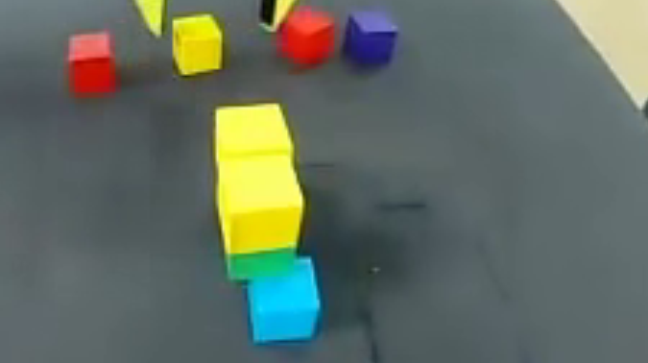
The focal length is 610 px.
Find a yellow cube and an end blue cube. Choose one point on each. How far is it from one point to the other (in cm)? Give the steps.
Yellow cube: at (260, 194), depth ≈ 24.4 cm
End blue cube: at (286, 301), depth ≈ 28.2 cm
Difference in the image plane ≈ 5.1 cm
Depth difference = 28.2 − 24.4 = 3.8 cm
Distance = √(difference in the image plane² + depth difference²) = √(5.1² + 3.8²) = 6.4 cm
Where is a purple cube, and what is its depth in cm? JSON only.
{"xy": [370, 41], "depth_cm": 45.6}
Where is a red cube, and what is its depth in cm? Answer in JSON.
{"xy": [87, 56], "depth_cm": 39.2}
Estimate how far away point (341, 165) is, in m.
0.39
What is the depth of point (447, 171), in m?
0.40
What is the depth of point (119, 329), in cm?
29.1
